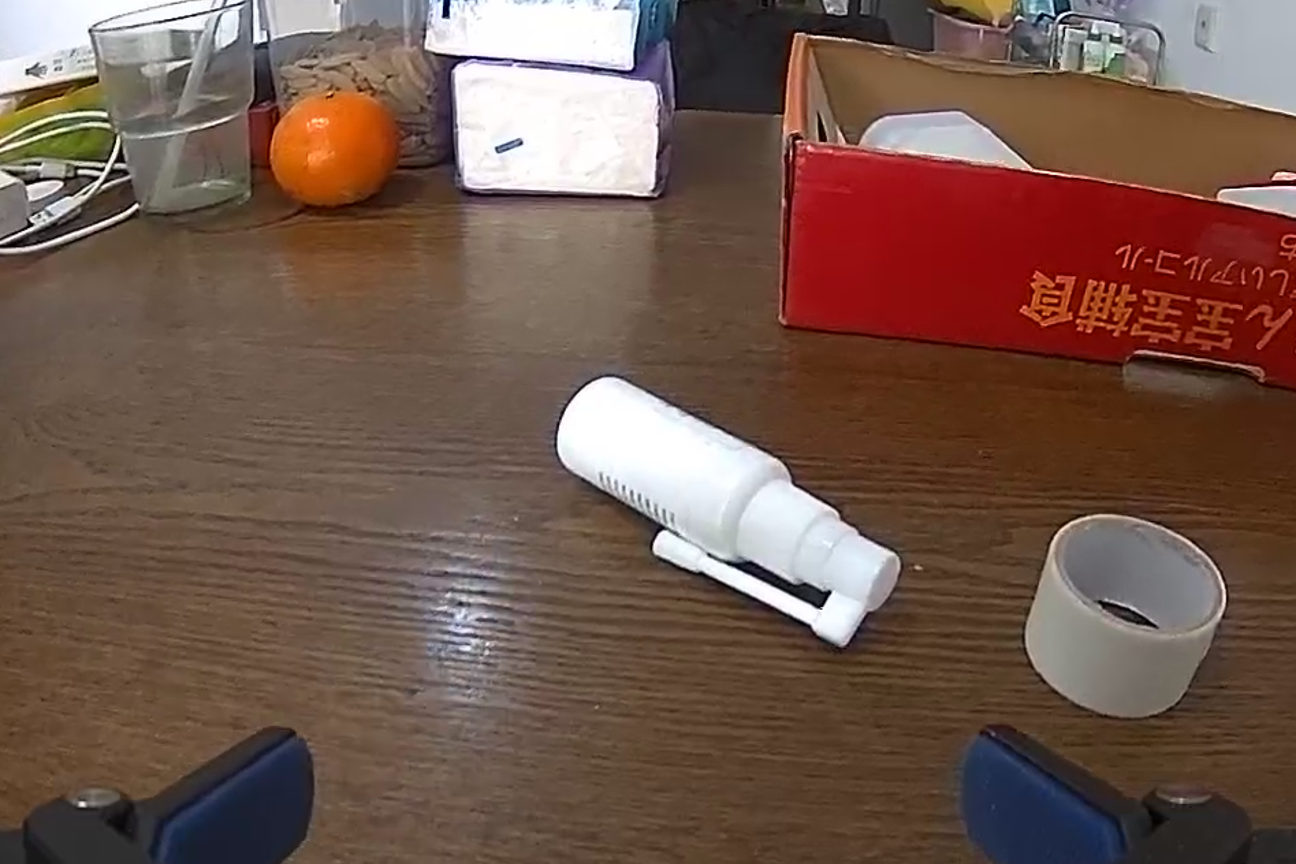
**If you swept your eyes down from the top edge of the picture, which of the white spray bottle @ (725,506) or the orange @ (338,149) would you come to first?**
the orange

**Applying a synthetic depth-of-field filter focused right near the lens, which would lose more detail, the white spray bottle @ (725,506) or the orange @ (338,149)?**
the orange

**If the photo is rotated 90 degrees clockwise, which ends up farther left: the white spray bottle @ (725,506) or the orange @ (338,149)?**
the white spray bottle

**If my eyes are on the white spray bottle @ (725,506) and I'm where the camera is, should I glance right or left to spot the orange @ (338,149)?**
left

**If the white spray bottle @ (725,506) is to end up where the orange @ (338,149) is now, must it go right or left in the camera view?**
left

